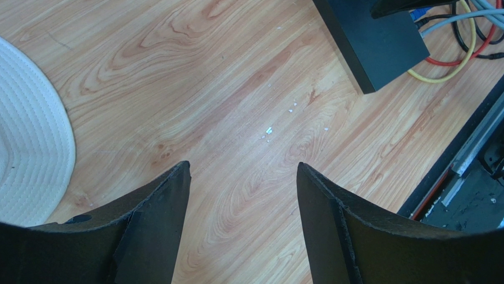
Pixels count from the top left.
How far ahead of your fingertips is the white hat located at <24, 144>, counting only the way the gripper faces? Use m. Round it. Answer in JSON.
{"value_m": 0.06}
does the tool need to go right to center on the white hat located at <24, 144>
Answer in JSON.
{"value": false}
